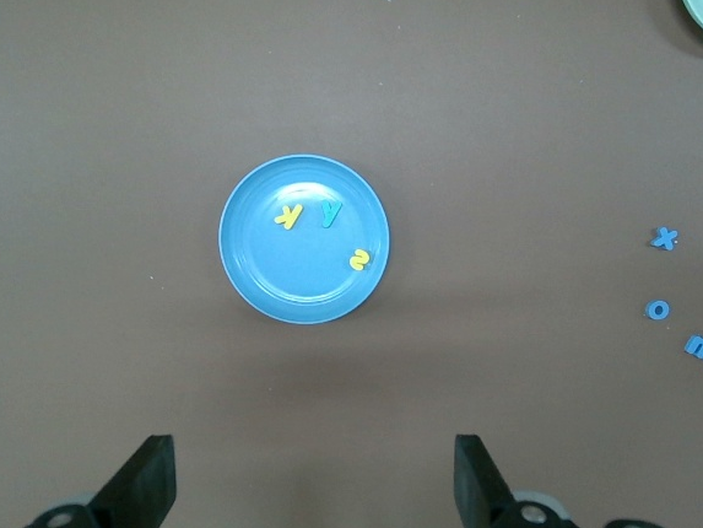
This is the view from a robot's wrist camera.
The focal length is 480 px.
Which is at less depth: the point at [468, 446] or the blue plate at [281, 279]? The point at [468, 446].
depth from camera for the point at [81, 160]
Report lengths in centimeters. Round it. 56 cm.
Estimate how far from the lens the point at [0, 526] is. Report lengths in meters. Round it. 0.62 m.
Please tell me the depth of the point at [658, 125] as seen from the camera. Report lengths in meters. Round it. 0.56 m.
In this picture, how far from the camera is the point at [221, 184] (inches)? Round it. 22 in.
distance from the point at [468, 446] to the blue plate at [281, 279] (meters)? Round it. 0.45 m.
